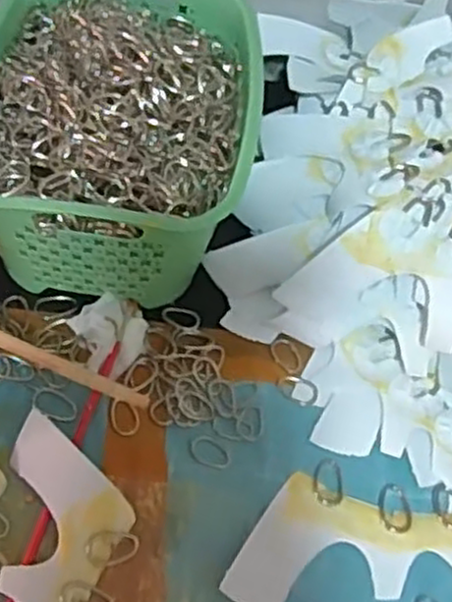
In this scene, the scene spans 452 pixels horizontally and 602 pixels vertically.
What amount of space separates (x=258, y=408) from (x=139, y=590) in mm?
152

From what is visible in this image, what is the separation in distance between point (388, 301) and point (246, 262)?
0.348ft

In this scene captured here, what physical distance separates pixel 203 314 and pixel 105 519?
17.7 centimetres

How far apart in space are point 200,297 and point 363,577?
0.228m

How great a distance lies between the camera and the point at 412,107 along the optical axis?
613 mm

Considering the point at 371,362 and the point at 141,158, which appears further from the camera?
the point at 371,362

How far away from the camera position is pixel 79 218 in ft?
1.534

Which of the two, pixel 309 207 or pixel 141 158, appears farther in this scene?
pixel 309 207

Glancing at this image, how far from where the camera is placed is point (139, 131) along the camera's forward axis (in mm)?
514

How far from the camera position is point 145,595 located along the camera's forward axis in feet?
1.473

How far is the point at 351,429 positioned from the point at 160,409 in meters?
0.133

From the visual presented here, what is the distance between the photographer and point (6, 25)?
1.805ft

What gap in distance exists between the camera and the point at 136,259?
501 mm

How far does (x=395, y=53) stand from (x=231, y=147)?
18.5 centimetres

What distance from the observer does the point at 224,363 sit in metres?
0.546

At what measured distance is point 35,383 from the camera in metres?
0.517

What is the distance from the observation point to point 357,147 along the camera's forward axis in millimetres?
588

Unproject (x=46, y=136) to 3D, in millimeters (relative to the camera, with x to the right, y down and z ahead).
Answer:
(-125, -114, 507)

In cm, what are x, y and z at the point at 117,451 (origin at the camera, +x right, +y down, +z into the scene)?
(-7.5, 10.3, 49.7)

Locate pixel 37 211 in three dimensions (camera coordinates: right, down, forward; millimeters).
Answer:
(-121, -57, 466)

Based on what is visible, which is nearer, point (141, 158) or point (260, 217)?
point (141, 158)
